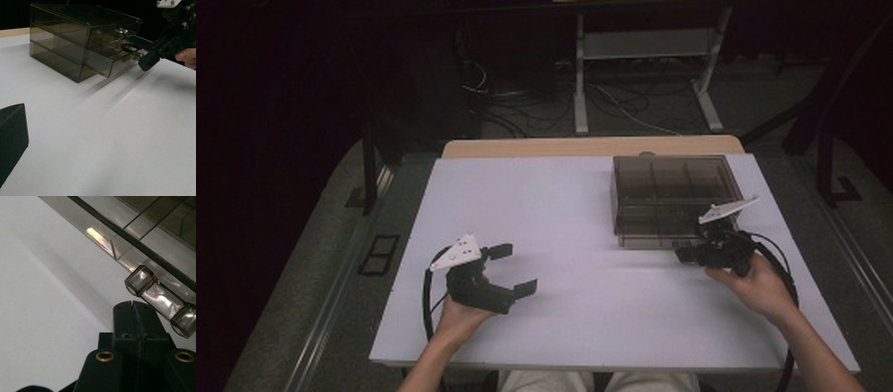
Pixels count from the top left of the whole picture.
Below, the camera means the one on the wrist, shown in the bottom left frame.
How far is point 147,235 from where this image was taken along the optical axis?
16.6 cm

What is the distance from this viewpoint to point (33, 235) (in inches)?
7.57

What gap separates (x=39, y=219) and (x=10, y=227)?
2.6 cm

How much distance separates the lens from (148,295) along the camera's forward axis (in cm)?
8.8

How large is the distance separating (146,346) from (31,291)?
4.73 inches

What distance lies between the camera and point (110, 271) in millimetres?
161

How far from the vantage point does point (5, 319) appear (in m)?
0.17

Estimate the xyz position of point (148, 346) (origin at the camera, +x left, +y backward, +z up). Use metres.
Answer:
(-0.016, -0.070, -0.016)

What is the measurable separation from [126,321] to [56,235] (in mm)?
126

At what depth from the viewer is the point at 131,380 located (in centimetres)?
7.1

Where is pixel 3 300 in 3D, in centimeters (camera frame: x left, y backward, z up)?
(7.0, -17.2, -0.5)

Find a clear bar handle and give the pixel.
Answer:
(167, 302)

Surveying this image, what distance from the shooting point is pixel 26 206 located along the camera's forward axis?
20.9cm

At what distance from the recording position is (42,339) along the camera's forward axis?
0.500 feet

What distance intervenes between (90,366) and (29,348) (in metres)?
0.10

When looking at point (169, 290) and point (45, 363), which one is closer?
point (169, 290)

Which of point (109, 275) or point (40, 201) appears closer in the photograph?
point (109, 275)

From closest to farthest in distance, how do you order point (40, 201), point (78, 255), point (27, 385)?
point (27, 385) < point (78, 255) < point (40, 201)
